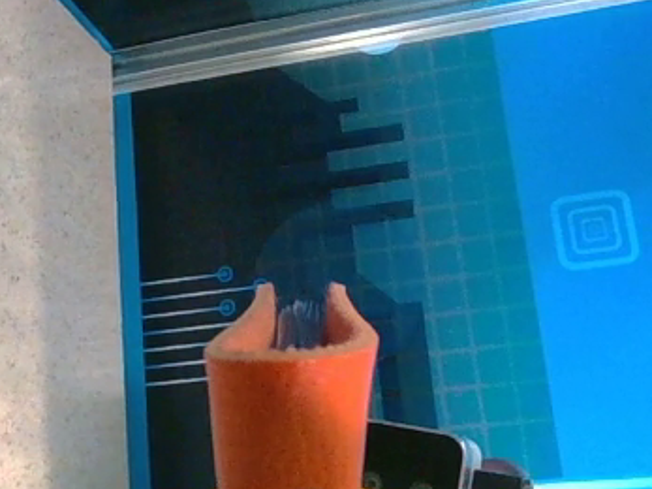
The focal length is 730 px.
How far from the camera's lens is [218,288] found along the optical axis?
79.7 centimetres

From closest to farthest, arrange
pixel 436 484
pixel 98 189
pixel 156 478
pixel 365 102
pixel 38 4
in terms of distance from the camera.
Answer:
pixel 436 484
pixel 38 4
pixel 98 189
pixel 156 478
pixel 365 102

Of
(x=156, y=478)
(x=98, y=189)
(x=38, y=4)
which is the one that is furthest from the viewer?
(x=156, y=478)

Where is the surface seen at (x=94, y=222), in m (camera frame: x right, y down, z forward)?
(-0.221, -0.020, 0.688)

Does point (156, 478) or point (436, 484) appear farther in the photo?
point (156, 478)

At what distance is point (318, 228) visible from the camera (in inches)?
31.31

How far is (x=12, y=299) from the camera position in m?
0.525

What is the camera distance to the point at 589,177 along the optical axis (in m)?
0.762

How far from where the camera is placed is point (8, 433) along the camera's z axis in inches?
19.47

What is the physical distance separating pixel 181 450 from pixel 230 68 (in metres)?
0.428

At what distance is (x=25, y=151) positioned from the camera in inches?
22.64

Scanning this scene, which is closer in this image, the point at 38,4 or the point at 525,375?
the point at 38,4

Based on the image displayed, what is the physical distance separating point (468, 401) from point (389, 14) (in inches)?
16.52

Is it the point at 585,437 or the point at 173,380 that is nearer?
the point at 585,437

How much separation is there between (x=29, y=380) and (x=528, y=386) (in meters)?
0.466

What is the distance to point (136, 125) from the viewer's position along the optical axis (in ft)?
2.799

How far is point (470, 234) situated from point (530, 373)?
0.152m

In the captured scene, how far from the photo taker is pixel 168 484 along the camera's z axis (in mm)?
756

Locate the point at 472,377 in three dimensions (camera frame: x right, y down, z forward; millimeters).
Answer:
(145, 133, 739)

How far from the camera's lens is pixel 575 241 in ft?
2.465

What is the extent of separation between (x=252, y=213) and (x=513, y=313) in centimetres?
29.6

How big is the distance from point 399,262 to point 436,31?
25.9 cm

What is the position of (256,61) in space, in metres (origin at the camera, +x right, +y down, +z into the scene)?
(-0.080, -0.207, 0.832)
